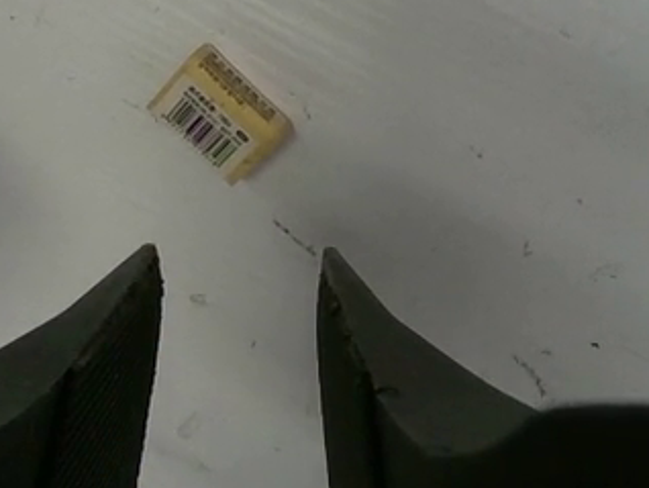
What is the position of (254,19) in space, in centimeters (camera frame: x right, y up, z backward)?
(-1.9, 6.0, -20.8)

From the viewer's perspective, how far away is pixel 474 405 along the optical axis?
8.2 cm

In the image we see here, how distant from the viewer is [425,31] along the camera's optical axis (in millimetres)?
201

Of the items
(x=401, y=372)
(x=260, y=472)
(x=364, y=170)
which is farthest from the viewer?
(x=260, y=472)

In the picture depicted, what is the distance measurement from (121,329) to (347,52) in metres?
0.119

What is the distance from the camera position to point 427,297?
23.6 centimetres

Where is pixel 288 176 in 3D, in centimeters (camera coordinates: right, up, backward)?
(-1.0, 1.9, -22.7)

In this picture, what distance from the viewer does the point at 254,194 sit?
0.232 metres

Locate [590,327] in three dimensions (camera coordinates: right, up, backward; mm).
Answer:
(74, -23, -230)

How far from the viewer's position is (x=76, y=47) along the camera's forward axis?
0.726 ft

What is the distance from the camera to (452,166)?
0.710 feet

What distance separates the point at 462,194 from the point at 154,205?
3.59 inches

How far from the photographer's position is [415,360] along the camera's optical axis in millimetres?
96

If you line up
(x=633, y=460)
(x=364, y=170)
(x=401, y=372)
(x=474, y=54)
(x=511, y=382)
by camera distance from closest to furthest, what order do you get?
(x=633, y=460)
(x=401, y=372)
(x=474, y=54)
(x=364, y=170)
(x=511, y=382)

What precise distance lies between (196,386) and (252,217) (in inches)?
2.69

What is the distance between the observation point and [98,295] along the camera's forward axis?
0.389ft

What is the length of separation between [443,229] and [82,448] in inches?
5.88

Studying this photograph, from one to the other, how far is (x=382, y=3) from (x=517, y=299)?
0.299ft

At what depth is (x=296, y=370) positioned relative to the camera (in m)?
0.258

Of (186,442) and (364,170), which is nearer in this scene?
(364,170)

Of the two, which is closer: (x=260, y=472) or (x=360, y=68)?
(x=360, y=68)

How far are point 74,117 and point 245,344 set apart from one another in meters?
0.089

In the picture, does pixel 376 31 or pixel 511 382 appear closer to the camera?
pixel 376 31
